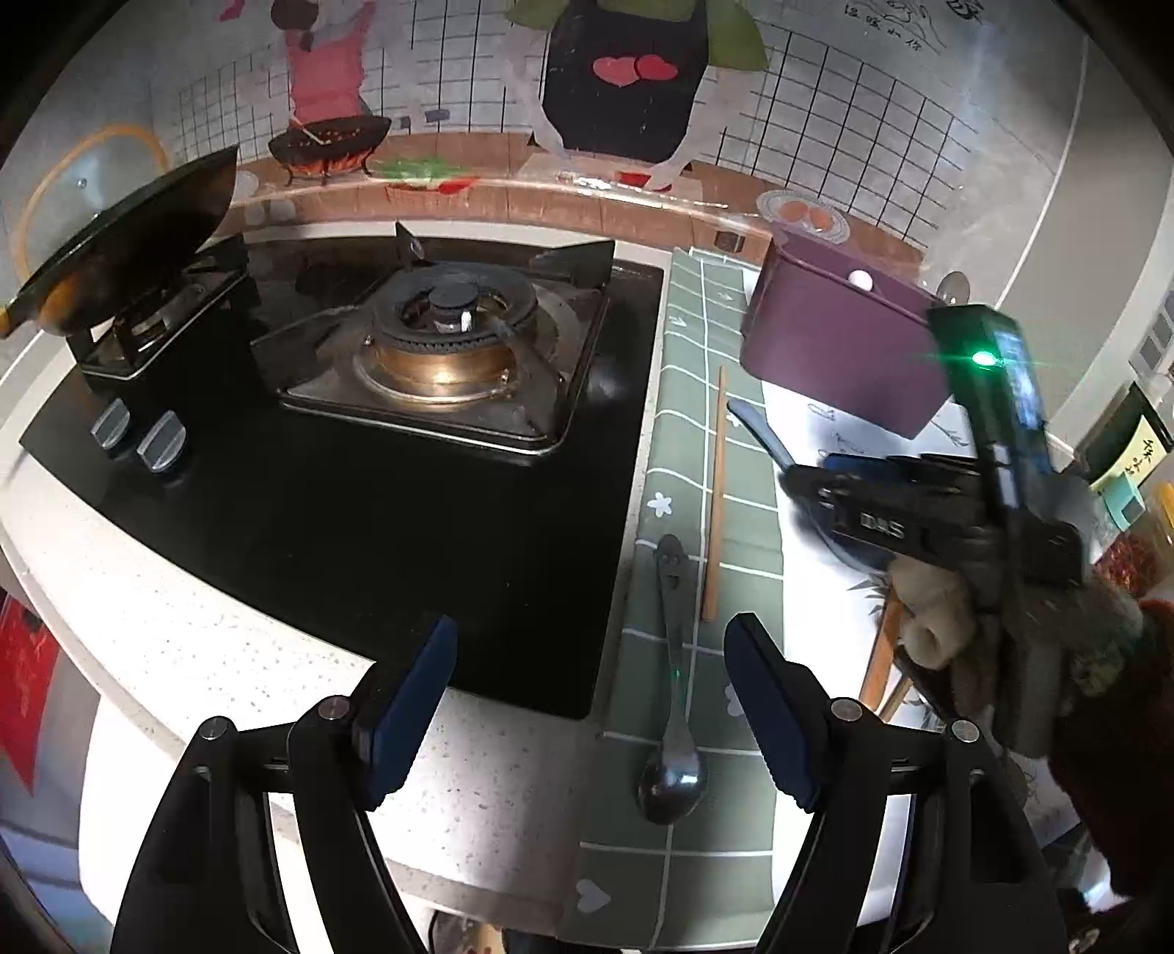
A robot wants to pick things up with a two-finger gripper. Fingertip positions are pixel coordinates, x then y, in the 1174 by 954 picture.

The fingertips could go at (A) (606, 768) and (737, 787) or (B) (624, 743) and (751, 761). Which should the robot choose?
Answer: A

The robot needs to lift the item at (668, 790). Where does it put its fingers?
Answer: [[608, 762], [737, 788]]

